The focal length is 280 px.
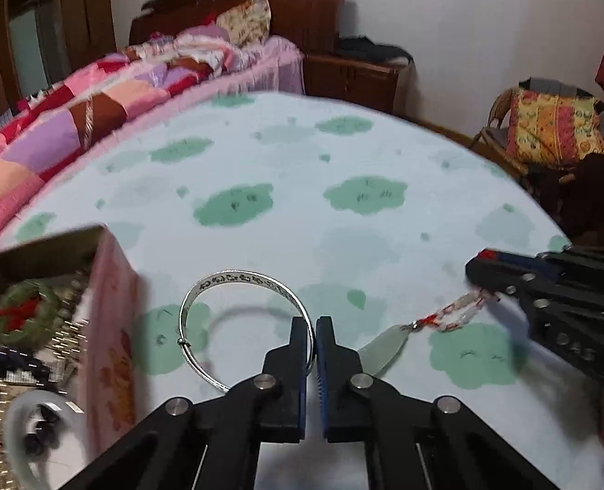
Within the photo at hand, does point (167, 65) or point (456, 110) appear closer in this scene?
point (167, 65)

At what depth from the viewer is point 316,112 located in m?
0.322

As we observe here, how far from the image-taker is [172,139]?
286 mm

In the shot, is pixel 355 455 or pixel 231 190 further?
pixel 231 190

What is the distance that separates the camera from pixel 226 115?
0.318 meters

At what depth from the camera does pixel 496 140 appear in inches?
29.96

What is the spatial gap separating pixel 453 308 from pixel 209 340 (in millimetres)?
145

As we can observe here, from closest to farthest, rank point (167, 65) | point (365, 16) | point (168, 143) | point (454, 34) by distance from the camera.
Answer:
point (168, 143) → point (167, 65) → point (454, 34) → point (365, 16)

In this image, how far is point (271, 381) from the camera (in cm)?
7.7

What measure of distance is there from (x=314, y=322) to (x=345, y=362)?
6.3cm

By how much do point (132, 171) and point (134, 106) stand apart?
703 millimetres

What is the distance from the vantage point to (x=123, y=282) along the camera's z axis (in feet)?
0.484

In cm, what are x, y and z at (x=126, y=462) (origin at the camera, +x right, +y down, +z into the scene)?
(-4.2, 5.1, 4.2)

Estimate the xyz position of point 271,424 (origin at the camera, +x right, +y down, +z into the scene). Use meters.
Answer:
(-0.008, 0.048, 0.065)

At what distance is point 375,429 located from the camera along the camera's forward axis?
0.189 feet

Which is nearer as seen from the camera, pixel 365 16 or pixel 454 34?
pixel 454 34

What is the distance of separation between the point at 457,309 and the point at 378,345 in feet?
0.195

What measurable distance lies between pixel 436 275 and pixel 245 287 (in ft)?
0.403

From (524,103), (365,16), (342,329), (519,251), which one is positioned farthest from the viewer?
(365,16)

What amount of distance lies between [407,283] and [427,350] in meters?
0.046

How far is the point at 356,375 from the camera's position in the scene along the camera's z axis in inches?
3.14

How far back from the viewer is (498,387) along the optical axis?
0.114m

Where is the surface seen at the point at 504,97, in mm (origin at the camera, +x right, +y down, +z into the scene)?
(791, -590, 791)
